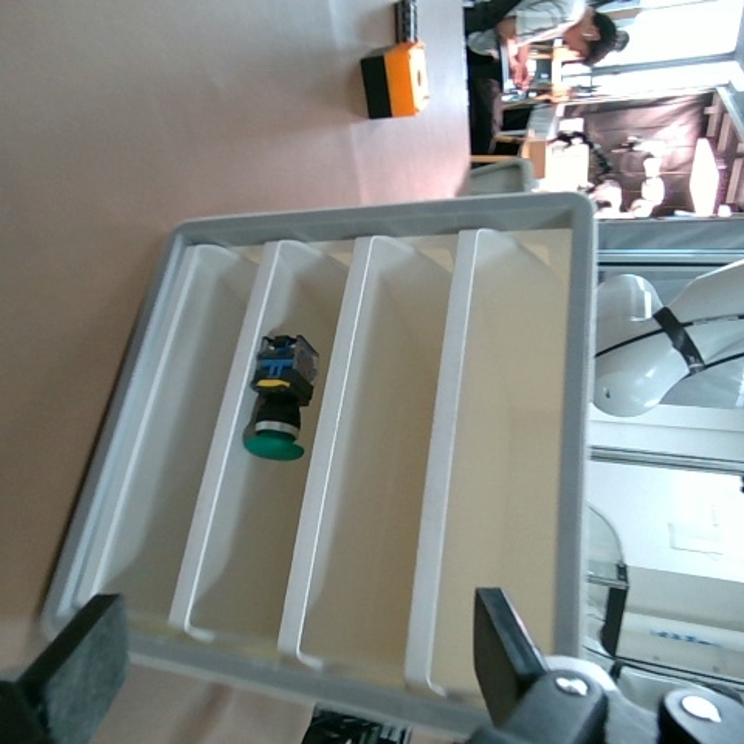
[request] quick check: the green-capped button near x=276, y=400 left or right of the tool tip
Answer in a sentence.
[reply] Relative to my fingers, the green-capped button near x=276, y=400 is on my left.
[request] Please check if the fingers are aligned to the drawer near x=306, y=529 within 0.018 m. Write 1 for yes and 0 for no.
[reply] 0
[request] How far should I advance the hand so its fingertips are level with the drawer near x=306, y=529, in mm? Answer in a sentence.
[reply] Looking down the gripper's axis, the fingertips are behind the drawer near x=306, y=529 by 150 mm.
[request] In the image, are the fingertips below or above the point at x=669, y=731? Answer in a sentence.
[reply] The fingertips appear above the point at x=669, y=731 in the image.
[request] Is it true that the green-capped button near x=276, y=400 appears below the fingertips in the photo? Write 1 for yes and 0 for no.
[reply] 0.
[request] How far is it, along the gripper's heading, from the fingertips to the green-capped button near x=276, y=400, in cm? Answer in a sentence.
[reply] Moving straight along its axis, the tool tip reaches the level of the green-capped button near x=276, y=400 after 22.5 cm.
